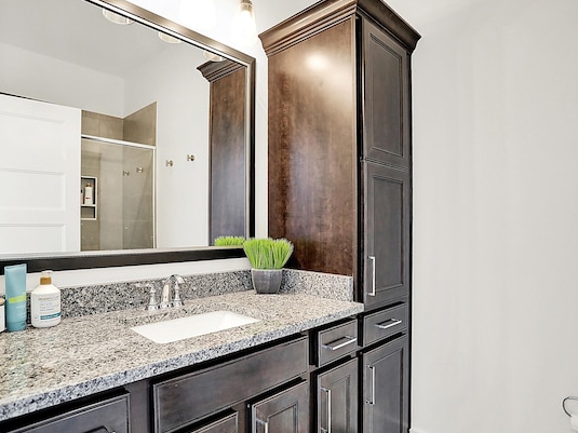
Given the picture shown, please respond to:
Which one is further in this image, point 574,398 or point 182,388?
point 574,398

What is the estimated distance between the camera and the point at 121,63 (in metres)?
1.47

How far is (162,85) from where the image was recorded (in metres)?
1.62

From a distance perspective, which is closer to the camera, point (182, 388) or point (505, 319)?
point (182, 388)

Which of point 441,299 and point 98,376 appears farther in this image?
point 441,299

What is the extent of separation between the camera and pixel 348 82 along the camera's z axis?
164cm

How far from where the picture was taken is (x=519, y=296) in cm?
170

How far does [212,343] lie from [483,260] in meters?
1.41

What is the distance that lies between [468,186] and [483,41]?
693mm

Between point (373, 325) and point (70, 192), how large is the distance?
4.48ft

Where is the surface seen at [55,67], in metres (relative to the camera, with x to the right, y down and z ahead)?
(-0.85, -0.54, 1.30)

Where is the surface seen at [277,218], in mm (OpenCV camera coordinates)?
(-65, 12, 1921)

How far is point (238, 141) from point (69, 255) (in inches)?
39.3

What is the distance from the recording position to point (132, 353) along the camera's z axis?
895 mm

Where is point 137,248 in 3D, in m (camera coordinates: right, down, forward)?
(-0.62, 0.13, 1.46)

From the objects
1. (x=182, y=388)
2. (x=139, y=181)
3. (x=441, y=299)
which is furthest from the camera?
(x=441, y=299)

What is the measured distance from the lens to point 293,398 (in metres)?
1.23

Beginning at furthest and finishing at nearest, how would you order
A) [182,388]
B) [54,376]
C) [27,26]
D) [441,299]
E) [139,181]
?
[441,299] → [139,181] → [27,26] → [182,388] → [54,376]

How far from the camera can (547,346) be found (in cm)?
162

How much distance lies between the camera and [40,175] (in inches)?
48.4

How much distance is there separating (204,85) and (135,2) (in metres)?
0.45

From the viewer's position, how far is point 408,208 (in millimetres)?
1998

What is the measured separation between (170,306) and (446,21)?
194cm
